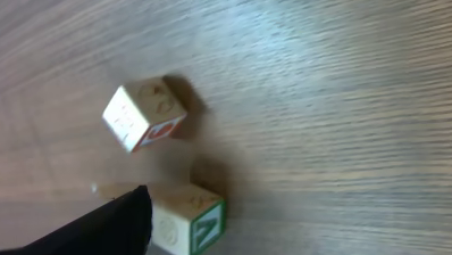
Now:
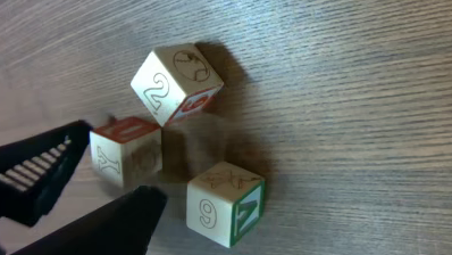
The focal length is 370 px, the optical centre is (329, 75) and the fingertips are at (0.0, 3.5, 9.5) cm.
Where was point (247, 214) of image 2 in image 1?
[206, 231]
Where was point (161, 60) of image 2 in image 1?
[128, 95]
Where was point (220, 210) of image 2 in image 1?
[180, 227]
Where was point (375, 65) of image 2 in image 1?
[309, 98]
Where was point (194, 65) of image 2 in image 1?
[158, 97]
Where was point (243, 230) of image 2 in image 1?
[203, 246]
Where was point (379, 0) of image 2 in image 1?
[309, 43]
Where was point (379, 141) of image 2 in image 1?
[316, 166]
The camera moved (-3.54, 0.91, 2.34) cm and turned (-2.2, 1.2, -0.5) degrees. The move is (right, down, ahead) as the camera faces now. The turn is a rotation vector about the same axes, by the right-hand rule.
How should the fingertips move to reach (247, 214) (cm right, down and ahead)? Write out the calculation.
Same point in image 1: (206, 231)
Lens distortion: small
Without the rotation = (206, 231) rotated by (2.2, -1.2, 0.5) degrees = (198, 214)
Parallax in x = 198 - 247 = -49 px
Pixels from centre = 198 - 329 = -131 px
Depth = (focal length * move right - pixels from centre * move ahead) / parallax = (370 * (-3.54) - (-131) * 2.34) / (-49) = (-1309.8 - (-306.54)) / (-49) = -1003.26 / (-49) = 20.5 cm
Right of the camera = (x - centre x) * depth / focal length = (247 - 329) * 20.5 / 370 = -4.5 cm
Down from the camera = (y - centre y) * depth / focal length = (214 - 75) * 20.5 / 370 = 7.7 cm
From the fingertips = (right, down, depth) - fingertips = (-4.5, 7.7, 20.5) - (0.0, 3.5, 9.5) = (-4.5, 4.2, 11.0) cm
Between the fingers? no
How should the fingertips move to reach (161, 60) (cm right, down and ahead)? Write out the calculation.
Same point in image 1: (128, 95)
Lens distortion: small
Without the rotation = (128, 95) rotated by (2.2, -1.2, 0.5) degrees = (118, 79)
Parallax in x = 118 - 161 = -43 px
Pixels from centre = 118 - 329 = -211 px
Depth = (focal length * move right - pixels from centre * move ahead) / parallax = (370 * (-3.54) - (-211) * 2.34) / (-43) = (-1309.8 - (-493.74)) / (-43) = -816.06 / (-43) = 19.0 cm
Right of the camera = (x - centre x) * depth / focal length = (161 - 329) * 19.0 / 370 = -8.6 cm
Down from the camera = (y - centre y) * depth / focal length = (60 - 75) * 19.0 / 370 = -0.8 cm
From the fingertips = (right, down, depth) - fingertips = (-8.6, -0.8, 19.0) - (0.0, 3.5, 9.5) = (-8.6, -4.3, 9.5) cm
Between the fingers? no
